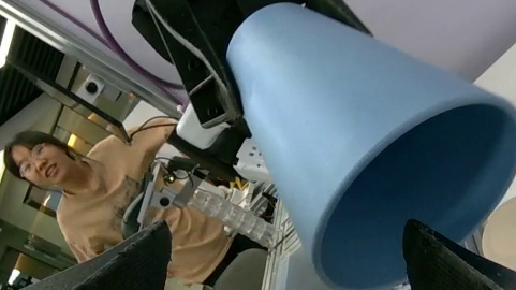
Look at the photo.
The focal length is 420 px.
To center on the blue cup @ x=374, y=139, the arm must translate right.
